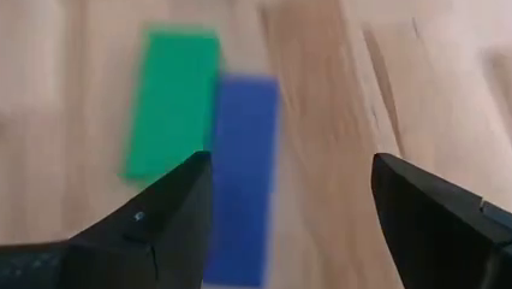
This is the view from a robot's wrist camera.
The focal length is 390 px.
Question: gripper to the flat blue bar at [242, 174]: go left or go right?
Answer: left

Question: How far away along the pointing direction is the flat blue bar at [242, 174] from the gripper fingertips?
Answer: 2.8 centimeters

